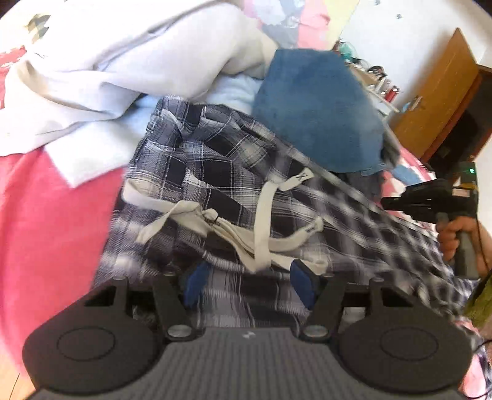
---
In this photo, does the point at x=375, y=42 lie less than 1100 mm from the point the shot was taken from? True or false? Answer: false
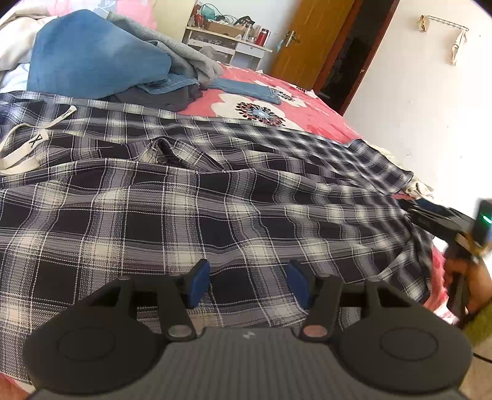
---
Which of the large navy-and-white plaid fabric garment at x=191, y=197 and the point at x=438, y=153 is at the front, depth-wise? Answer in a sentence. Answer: That's the large navy-and-white plaid fabric garment at x=191, y=197.
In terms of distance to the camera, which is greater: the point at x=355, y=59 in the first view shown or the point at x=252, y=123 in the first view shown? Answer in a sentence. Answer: It would be the point at x=355, y=59 in the first view shown.
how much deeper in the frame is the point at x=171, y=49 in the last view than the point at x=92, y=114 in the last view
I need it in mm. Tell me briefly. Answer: Around 106 mm deeper.
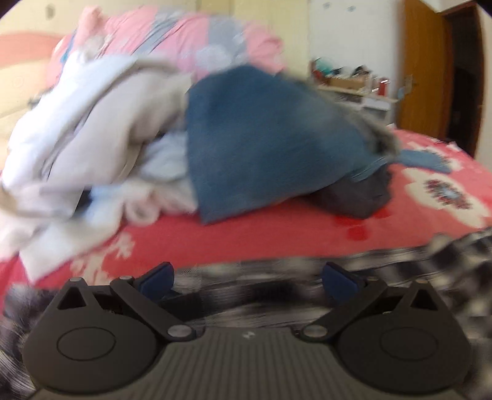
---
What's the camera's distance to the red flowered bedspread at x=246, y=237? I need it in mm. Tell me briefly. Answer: Somewhere near 250 mm.
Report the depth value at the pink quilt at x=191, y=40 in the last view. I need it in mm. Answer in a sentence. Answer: It's roughly 566 mm from the lens.
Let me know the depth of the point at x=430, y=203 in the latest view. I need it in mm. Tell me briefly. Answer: 327 mm.
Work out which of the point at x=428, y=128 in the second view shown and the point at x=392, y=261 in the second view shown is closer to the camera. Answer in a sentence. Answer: The point at x=392, y=261 in the second view shown is closest.
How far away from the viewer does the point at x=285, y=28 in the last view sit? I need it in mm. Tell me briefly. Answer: Approximately 1550 mm.
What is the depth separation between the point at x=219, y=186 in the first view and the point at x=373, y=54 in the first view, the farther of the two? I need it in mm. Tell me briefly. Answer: Looks like 1498 mm.
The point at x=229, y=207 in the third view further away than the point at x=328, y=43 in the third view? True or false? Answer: false
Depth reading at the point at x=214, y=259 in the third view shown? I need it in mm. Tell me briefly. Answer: Somewhere near 219 mm.
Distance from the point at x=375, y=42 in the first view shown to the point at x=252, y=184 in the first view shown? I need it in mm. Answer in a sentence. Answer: It comes to 2578 mm.
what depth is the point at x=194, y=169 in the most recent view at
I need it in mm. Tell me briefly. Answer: 265 mm or so.
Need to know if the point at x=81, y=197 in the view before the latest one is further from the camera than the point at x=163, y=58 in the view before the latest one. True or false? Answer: false
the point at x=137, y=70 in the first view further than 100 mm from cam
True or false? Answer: true
